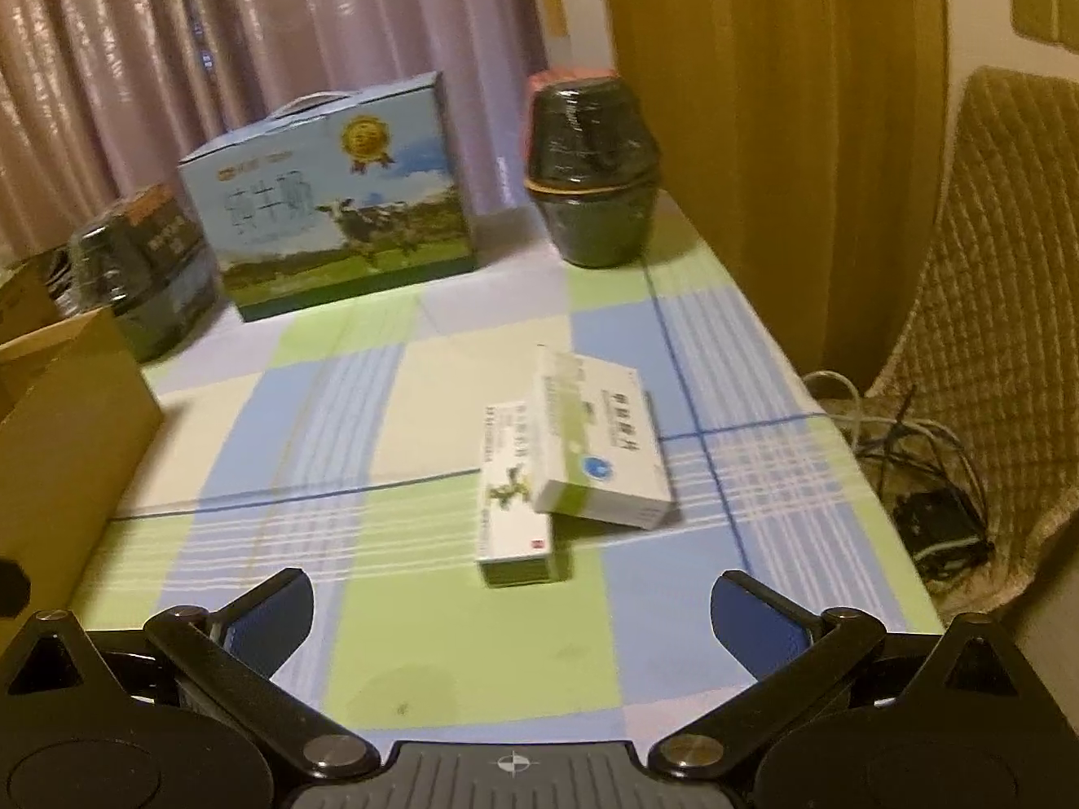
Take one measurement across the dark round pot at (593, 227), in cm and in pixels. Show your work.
Actual span: about 9.9 cm
Opposite edges: (547, 229), (651, 221)
Span in the image = sqrt((651 - 547)^2 + (229 - 221)^2) = 104 px
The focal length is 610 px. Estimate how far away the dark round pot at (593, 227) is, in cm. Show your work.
Depth = focal length * actual span / span in the image = 610 * 9.9 / 104 = 58.1 cm
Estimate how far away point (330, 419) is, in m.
0.469
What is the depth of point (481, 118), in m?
1.372
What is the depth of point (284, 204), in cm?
54.9
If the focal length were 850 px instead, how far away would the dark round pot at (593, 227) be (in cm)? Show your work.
Depth = focal length * actual span / span in the image = 850 * 9.9 / 104 = 80.9 cm
